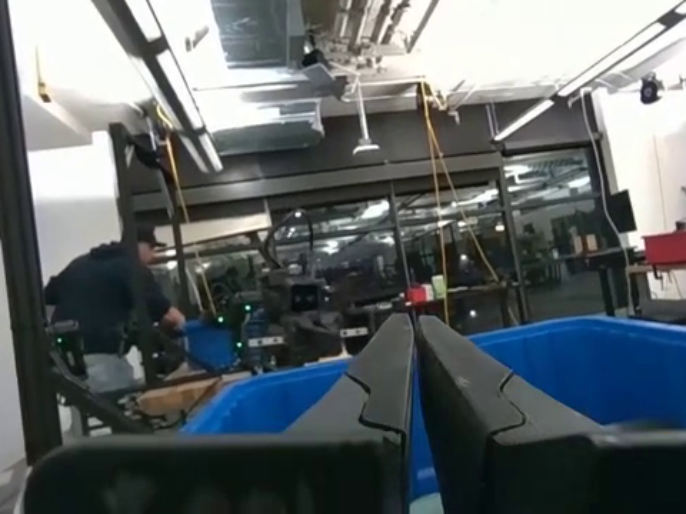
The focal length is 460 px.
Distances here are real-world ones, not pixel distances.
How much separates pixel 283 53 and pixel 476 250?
10.046ft

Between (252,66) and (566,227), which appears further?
(566,227)

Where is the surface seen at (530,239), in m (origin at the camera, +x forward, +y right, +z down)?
(5.197, 2.171, -0.206)

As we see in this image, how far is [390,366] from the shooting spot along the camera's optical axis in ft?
0.253

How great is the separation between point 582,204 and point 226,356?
460.1cm

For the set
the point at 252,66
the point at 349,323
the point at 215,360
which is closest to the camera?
the point at 349,323

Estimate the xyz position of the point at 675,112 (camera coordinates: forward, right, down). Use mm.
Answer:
(4353, 3331, -1456)

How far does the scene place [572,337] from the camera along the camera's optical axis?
0.531m

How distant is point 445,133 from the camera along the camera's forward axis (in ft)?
17.299

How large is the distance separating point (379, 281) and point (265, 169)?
1.803 metres

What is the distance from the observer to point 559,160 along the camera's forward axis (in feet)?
17.114

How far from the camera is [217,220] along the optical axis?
208.57 inches

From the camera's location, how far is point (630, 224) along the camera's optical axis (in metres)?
4.208

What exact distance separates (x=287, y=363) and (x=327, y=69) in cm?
339.6

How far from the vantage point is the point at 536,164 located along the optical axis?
5229 mm

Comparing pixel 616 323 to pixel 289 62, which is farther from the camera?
pixel 289 62

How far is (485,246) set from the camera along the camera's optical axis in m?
5.225
